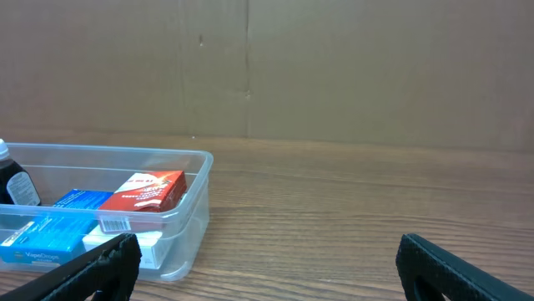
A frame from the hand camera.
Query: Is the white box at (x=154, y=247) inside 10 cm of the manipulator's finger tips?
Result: No
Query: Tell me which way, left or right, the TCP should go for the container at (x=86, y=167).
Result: Left
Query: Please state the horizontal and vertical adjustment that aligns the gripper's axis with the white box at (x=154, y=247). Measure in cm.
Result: 11 cm to the left / 13 cm down
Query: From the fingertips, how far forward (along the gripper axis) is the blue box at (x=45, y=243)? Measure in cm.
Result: 15 cm
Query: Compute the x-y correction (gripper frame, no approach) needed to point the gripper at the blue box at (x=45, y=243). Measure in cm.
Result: 24 cm to the left / 14 cm down
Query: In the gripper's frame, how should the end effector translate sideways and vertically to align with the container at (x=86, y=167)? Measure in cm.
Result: 25 cm to the left / 11 cm down
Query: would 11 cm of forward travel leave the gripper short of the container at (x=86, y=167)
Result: Yes
